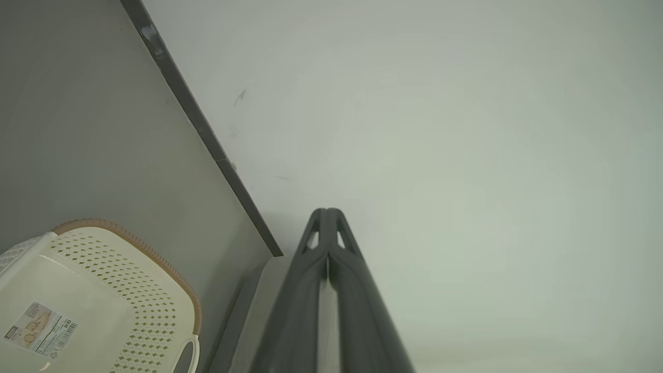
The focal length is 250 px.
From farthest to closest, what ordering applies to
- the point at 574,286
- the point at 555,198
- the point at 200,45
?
the point at 574,286
the point at 555,198
the point at 200,45

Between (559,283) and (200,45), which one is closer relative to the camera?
(200,45)

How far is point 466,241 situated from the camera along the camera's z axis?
2.953 ft

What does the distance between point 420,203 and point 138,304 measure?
77.1 cm

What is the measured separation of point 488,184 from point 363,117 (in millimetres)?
444

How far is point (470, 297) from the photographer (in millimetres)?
1030

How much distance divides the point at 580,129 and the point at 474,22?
1.398 feet

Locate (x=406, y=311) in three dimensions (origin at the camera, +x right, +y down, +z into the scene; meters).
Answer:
(0.328, 0.503, 1.102)

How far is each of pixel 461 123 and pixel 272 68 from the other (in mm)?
525

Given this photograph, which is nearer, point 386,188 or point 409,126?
point 409,126

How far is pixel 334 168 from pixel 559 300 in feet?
3.54

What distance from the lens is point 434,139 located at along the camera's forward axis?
0.72m

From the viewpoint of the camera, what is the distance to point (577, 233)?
32.87 inches

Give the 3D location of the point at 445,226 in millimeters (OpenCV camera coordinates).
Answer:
(395, 99, 874)

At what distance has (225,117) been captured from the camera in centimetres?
71.7

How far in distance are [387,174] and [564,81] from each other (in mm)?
502

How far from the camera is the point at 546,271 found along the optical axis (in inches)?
37.15

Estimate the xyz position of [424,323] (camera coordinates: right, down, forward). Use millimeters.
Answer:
(406, 549, 1085)

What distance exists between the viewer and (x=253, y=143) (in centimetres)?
75.9

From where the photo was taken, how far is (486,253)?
3.032 feet

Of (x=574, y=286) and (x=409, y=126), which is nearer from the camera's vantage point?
(x=409, y=126)

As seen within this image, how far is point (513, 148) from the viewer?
27.72 inches

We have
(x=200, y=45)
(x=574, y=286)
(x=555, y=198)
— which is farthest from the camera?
(x=574, y=286)
